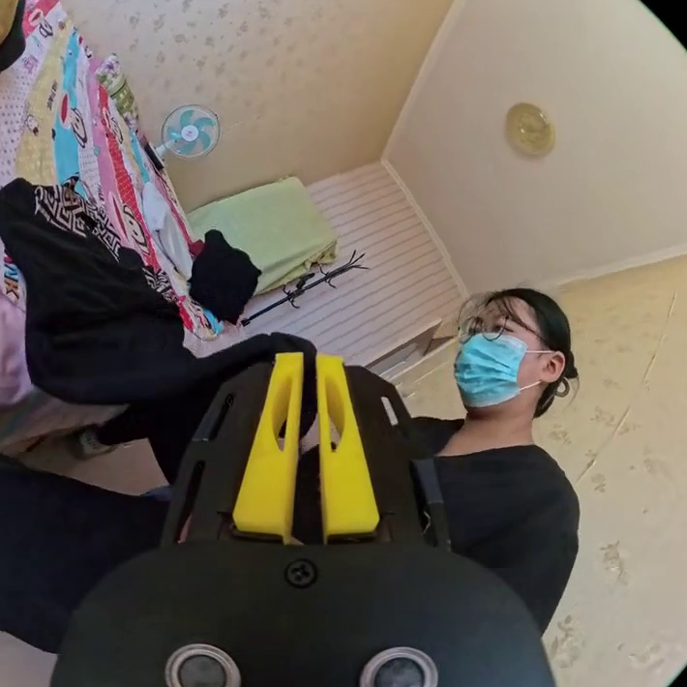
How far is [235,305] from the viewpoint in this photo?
1110 mm

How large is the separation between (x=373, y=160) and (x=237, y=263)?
9.524 feet

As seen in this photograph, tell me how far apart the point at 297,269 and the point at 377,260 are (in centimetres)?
93.0

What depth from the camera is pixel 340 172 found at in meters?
3.01

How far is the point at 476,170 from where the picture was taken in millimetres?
2149

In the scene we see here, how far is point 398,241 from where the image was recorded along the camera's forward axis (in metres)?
3.11

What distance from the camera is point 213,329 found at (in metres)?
0.94

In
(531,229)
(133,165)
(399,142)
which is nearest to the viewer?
(133,165)

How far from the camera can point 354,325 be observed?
293.4 centimetres

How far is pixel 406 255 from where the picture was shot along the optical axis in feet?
10.22

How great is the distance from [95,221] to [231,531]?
0.64 meters

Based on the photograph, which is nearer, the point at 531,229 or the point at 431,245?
the point at 531,229

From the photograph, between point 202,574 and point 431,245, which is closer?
point 202,574

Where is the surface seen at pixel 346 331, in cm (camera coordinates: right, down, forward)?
(3.7, -13.0, 291.6)

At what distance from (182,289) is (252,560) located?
956 mm

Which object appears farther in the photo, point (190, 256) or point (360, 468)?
point (190, 256)

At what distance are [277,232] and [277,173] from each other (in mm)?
667

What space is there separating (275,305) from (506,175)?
2527mm

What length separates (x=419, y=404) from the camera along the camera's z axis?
1471 millimetres

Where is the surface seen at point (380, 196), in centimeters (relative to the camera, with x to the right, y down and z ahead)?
(48.8, -180.5, 311.6)

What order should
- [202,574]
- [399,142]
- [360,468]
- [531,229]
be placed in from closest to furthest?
[202,574], [360,468], [531,229], [399,142]

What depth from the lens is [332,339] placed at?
2.88m

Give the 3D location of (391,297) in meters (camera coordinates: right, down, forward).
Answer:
(0.539, -0.515, 3.031)
